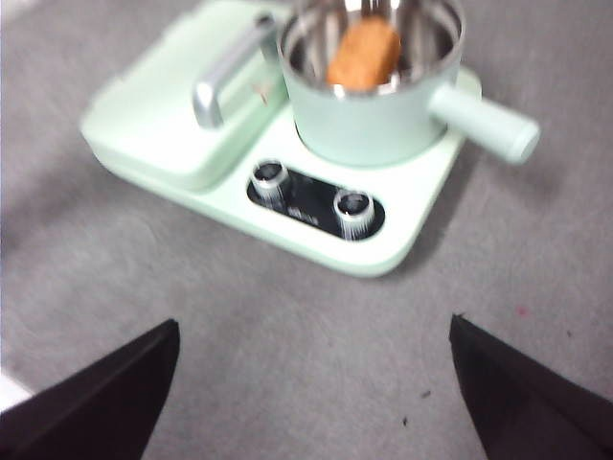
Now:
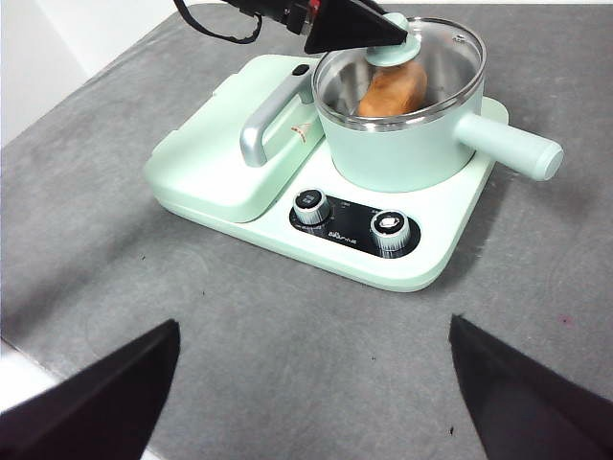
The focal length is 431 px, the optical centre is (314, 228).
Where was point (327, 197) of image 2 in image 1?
[288, 172]
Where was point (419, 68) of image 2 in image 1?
[394, 31]
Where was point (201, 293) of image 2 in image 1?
[148, 267]
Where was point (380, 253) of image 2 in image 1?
[342, 236]
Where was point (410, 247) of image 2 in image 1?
[373, 231]
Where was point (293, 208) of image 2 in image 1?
[251, 181]
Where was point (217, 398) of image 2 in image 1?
hidden
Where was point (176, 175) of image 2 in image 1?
[118, 135]
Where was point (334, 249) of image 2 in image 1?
[294, 228]
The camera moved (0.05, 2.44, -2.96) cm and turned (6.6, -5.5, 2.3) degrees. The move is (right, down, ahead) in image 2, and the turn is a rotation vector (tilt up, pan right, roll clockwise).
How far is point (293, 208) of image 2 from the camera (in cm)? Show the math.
Match in image 1: (251, 181)
Lens distortion: small
With the camera's turn undone = (251, 181) rotated by (-6.6, 5.5, -2.3) degrees = (292, 233)
Disparity in y = 233 - 208 = 25 px
Pixels from centre = 233 - 228 = 5 px
Depth = (focal length · move down - pixels from centre · move ahead) / disparity = (431 · 2.44 - 5 · (-2.96)) / 25 = (1051.64 - (-14.8)) / 25 = 1066.44 / 25 = 42.7 cm
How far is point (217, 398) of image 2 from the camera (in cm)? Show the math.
Match in image 1: hidden, so can't triangulate
Depth by eye ≈ 39.0 cm
